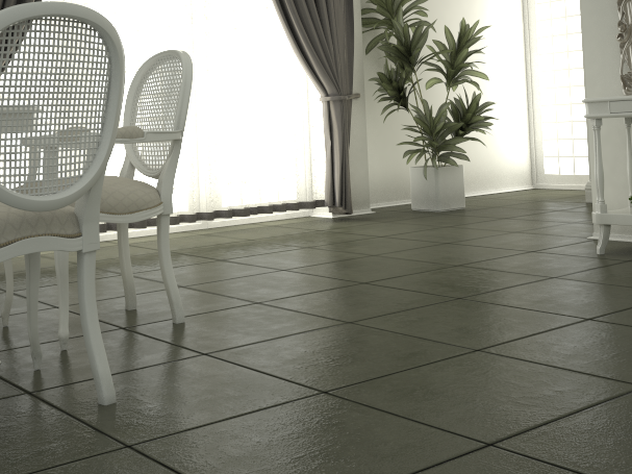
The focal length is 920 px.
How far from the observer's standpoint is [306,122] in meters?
6.98

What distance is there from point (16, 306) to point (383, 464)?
249 cm

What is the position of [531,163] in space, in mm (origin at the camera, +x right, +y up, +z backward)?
(2164, 741, -9237)

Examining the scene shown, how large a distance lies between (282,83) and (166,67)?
3.15m

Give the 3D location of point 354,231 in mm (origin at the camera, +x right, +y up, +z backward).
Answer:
(260, 40, -6276)

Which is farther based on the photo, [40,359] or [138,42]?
[138,42]

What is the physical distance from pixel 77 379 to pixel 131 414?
1.41 feet

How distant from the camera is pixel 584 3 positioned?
5.24 metres

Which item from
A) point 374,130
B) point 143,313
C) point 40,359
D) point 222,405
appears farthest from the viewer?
point 374,130

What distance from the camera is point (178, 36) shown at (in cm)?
629

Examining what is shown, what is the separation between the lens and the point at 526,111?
9.17 m

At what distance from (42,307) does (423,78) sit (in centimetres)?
505

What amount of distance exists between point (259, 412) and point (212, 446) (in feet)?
0.84

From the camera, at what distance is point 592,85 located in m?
5.28

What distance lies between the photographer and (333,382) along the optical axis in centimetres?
268

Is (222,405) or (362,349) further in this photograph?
(362,349)

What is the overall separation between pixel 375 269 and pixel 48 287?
1602 millimetres

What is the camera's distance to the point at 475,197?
8561 millimetres

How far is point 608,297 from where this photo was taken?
12.1 ft

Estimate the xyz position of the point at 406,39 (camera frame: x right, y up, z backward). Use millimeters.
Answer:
(709, 1536, -7046)

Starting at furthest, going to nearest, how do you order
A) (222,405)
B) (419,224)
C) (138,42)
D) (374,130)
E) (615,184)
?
(374,130), (419,224), (138,42), (615,184), (222,405)

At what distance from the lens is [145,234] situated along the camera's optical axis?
21.5ft

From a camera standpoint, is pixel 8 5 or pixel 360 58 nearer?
pixel 8 5
